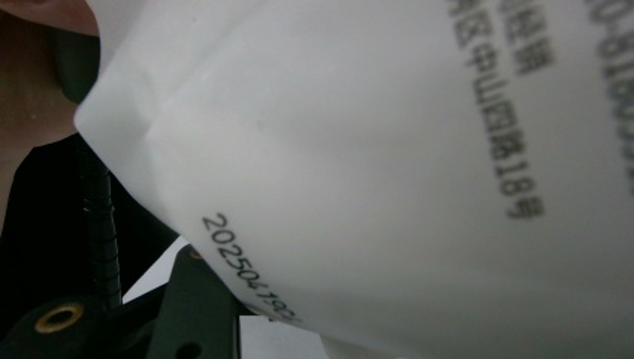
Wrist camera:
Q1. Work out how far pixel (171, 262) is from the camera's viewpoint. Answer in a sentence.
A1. The distance from the camera to pixel (171, 262) is 0.369 m.

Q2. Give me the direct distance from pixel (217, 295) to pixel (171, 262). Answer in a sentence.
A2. Measured point to point, pixel (217, 295) and pixel (171, 262) are 0.338 m apart.

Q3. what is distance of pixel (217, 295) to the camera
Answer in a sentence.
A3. Pixel (217, 295) lies at roughly 0.071 m from the camera.

